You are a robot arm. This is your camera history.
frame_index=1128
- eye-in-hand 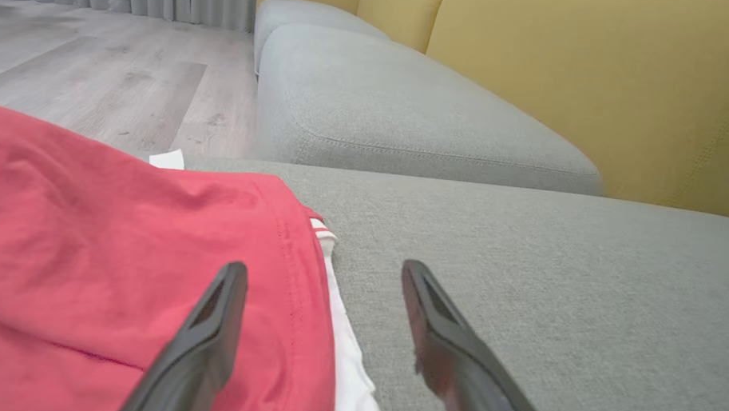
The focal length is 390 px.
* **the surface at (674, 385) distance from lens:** 19 centimetres
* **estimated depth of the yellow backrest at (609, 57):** 80 centimetres
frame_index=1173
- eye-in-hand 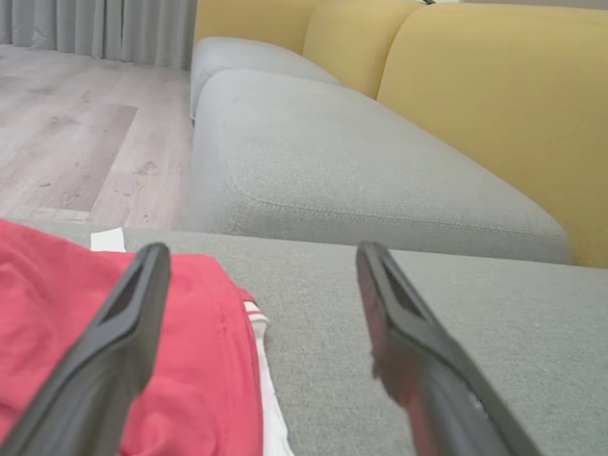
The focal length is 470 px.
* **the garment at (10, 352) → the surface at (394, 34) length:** 167 centimetres
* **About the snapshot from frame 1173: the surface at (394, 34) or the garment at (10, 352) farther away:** the surface at (394, 34)
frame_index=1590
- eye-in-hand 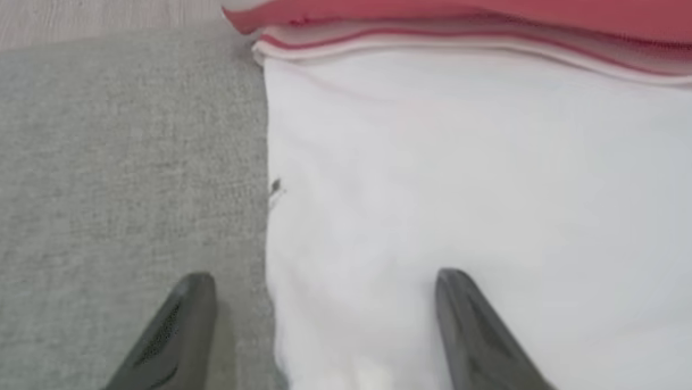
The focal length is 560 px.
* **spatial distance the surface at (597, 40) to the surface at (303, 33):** 8 centimetres
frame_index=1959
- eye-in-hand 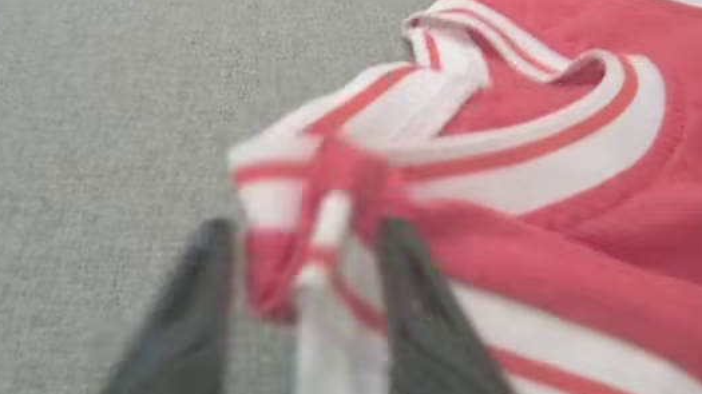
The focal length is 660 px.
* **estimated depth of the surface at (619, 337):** 12 centimetres
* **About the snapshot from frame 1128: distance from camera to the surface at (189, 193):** 20 centimetres
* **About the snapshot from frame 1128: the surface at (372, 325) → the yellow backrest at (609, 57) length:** 84 centimetres
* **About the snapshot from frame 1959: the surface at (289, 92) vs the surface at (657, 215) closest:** the surface at (657, 215)
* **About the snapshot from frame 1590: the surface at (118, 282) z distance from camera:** 11 centimetres
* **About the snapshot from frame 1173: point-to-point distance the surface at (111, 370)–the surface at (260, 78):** 137 centimetres
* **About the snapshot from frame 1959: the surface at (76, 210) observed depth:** 17 centimetres
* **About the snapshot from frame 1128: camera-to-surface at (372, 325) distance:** 18 centimetres
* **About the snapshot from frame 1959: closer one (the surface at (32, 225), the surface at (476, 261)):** the surface at (476, 261)
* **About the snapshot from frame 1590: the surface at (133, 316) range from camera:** 11 centimetres
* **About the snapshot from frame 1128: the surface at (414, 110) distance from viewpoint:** 65 centimetres
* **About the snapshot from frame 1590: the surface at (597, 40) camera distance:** 15 centimetres
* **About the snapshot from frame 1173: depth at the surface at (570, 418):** 28 centimetres
